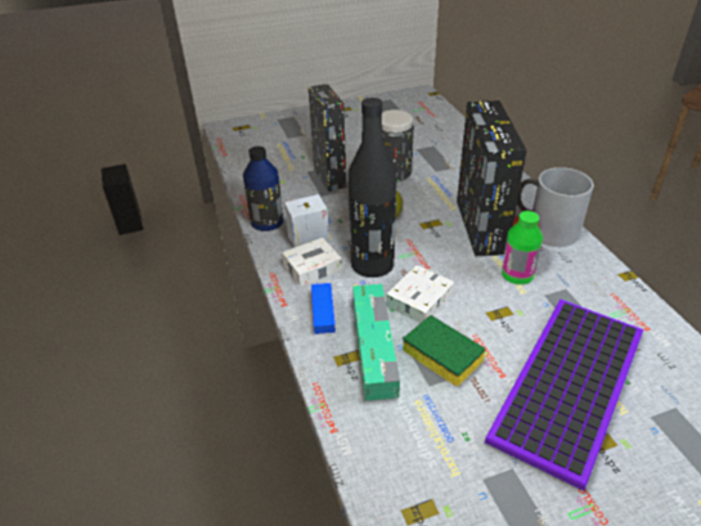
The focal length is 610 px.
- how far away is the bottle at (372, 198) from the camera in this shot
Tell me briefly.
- About 92.3 centimeters from the camera.
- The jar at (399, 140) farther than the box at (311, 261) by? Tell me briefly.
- Roughly 16.4 centimeters.
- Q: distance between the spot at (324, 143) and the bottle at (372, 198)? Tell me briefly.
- Around 28.3 centimeters, point to point.
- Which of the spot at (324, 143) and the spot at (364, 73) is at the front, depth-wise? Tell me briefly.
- Closer: the spot at (324, 143)
